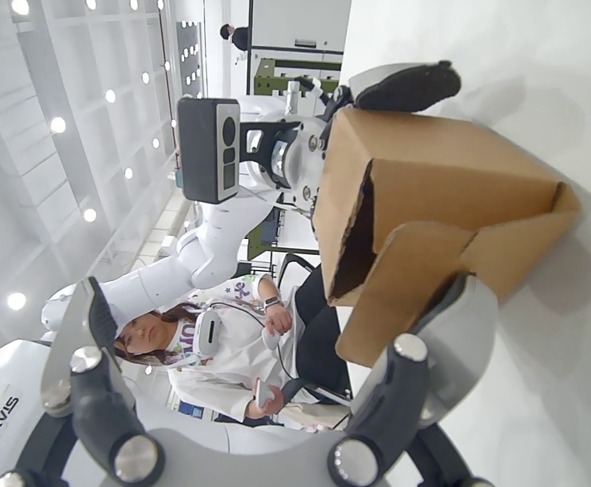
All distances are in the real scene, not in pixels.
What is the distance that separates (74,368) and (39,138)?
5.601 meters

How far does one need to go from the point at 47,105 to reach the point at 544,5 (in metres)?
5.913

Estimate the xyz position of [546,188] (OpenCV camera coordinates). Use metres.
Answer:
(0.104, -0.023, 0.126)

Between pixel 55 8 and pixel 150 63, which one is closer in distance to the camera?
pixel 55 8

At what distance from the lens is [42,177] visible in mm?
3947

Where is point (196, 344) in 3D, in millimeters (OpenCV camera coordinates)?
(-318, 321, 899)

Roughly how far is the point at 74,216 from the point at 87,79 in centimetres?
224.5

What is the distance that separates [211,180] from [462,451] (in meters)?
0.247

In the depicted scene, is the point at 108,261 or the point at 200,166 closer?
the point at 200,166

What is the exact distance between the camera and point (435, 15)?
23.3 centimetres

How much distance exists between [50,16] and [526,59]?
19.247 ft

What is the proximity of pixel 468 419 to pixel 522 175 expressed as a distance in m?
0.146

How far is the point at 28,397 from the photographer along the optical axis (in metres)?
0.313

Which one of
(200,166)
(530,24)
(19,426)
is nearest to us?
(530,24)

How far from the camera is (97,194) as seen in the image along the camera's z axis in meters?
4.628

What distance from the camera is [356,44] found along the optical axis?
1.399 feet

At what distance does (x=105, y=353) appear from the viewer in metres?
0.074

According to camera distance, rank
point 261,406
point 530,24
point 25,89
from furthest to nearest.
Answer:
point 25,89 → point 261,406 → point 530,24

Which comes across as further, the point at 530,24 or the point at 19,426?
the point at 19,426

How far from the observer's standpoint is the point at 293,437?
502mm

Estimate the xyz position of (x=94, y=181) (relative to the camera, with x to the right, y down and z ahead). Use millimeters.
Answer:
(-3379, -1078, 4543)

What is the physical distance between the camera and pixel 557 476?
11.6 centimetres

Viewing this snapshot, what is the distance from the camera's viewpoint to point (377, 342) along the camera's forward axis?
0.462 ft
